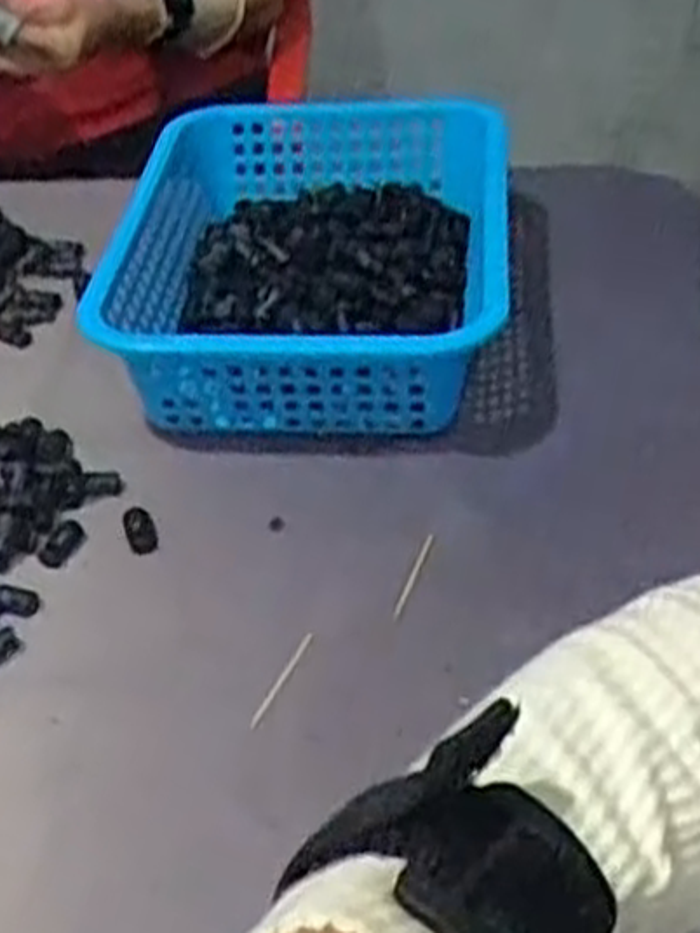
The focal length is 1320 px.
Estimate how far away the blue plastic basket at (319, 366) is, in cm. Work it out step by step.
Edges: (79, 299), (512, 299)
Physical size: about 25.7 cm
Size in the image = 512 - 79 = 433 px
Distance = focal length * physical size / size in the image = 1320 * 25.7 / 433 = 78.3 cm
